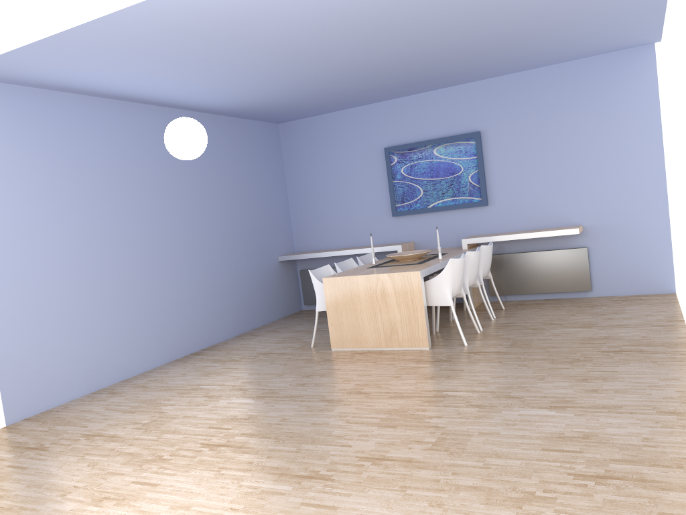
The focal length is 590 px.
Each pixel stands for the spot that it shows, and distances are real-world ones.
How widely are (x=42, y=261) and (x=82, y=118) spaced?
1.41 m

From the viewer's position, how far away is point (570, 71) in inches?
264

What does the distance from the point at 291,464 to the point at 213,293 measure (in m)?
3.97

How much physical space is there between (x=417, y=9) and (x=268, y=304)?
4605 millimetres

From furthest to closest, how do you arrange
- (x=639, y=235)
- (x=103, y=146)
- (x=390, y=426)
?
(x=639, y=235), (x=103, y=146), (x=390, y=426)

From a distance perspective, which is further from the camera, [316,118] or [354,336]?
[316,118]

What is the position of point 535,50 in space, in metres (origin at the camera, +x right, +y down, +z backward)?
(1.94, -2.08, -5.99)

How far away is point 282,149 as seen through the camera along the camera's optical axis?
8.50 m

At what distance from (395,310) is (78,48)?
10.9 feet

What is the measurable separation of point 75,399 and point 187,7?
135 inches

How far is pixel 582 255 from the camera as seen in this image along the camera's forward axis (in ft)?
22.3

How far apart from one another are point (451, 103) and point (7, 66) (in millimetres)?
4858

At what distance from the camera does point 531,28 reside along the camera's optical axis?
16.9ft

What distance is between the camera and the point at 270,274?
26.2 ft

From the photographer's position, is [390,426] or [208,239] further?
[208,239]

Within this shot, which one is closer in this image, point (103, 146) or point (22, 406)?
point (22, 406)

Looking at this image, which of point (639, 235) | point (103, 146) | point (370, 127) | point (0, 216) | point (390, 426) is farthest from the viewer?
point (370, 127)

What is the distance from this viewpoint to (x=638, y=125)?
6468 mm

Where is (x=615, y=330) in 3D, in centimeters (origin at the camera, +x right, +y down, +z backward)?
(239, 64, -520)

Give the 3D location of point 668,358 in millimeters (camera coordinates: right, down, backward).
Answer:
(2325, 719, -4238)

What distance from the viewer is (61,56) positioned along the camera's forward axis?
434 cm

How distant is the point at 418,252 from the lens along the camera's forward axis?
663cm

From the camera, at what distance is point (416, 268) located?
556 cm
